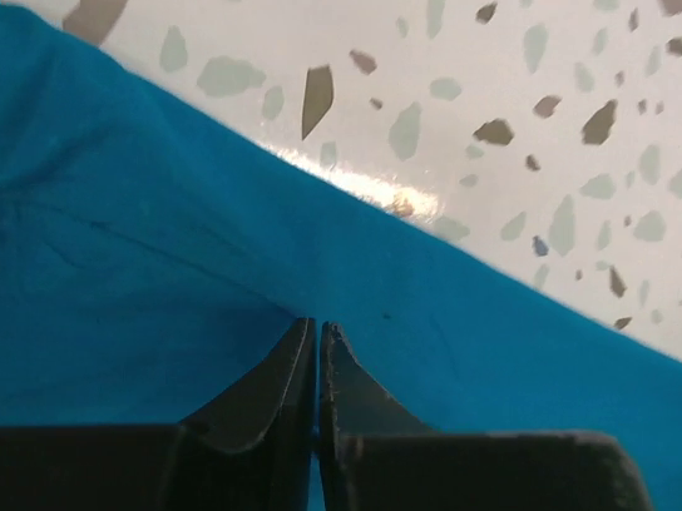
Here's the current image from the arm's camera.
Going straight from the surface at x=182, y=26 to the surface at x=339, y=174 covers 72 mm.
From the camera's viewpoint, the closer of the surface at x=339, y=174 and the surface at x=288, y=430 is the surface at x=288, y=430.
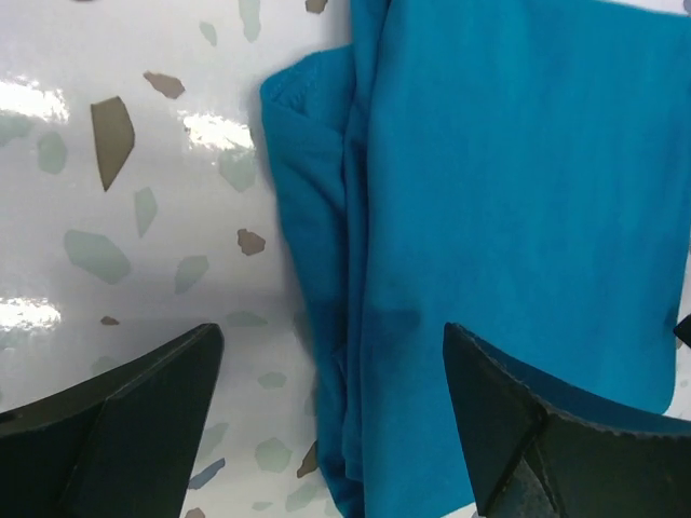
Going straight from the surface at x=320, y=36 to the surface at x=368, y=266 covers 82 mm.
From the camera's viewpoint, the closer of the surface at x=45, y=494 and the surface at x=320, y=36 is the surface at x=45, y=494.
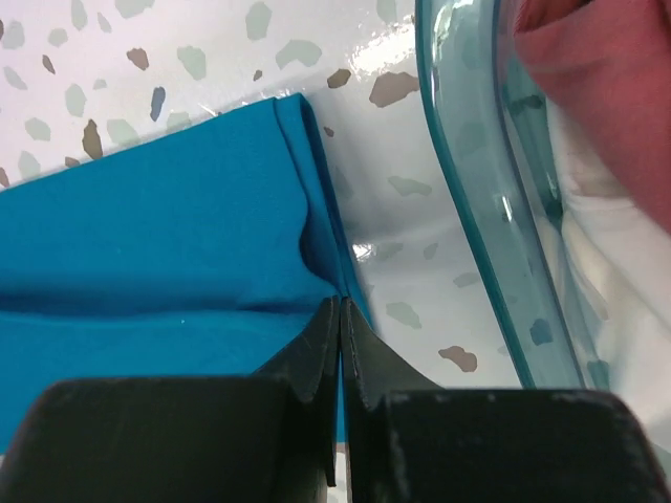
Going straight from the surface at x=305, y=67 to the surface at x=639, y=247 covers 139 mm.
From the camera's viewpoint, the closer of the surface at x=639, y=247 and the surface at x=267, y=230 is the surface at x=639, y=247.
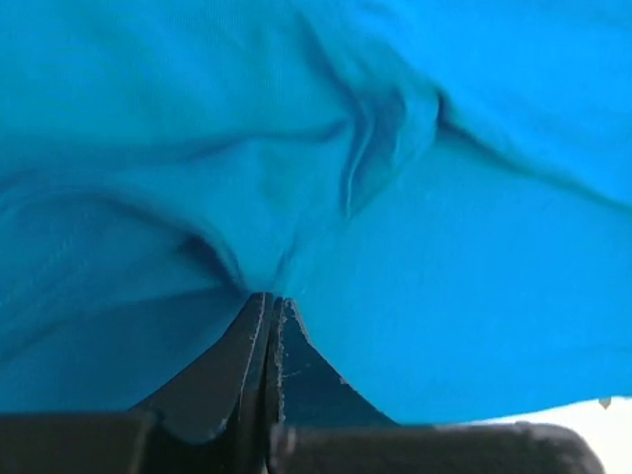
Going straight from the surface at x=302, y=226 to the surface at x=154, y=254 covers 43 mm.
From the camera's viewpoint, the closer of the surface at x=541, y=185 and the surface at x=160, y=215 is the surface at x=160, y=215.
